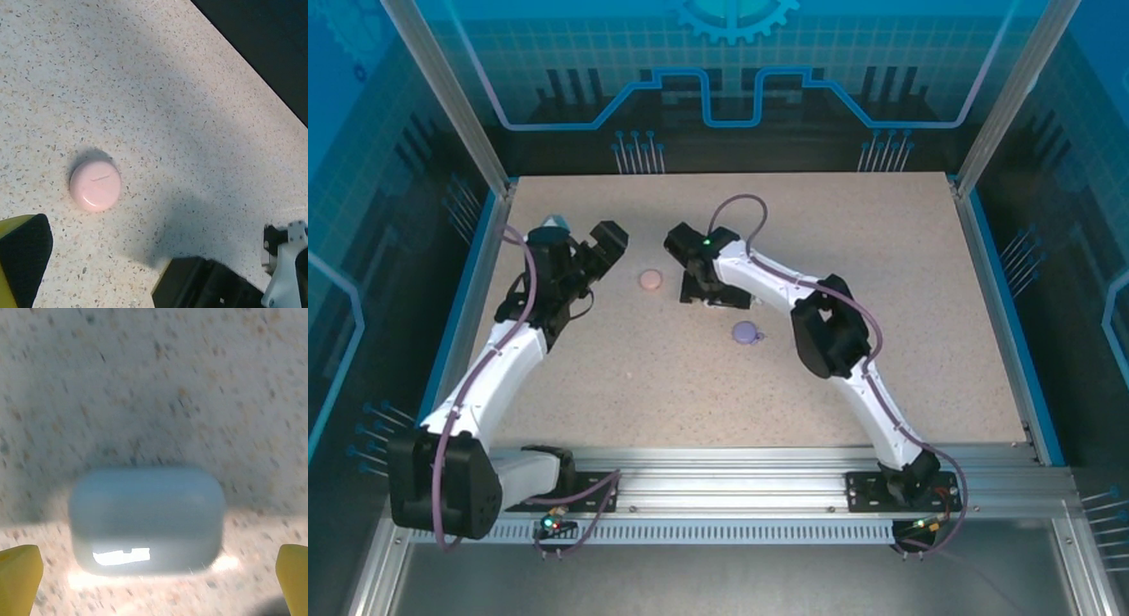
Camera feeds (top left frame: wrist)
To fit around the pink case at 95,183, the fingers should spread 5 centimeters.
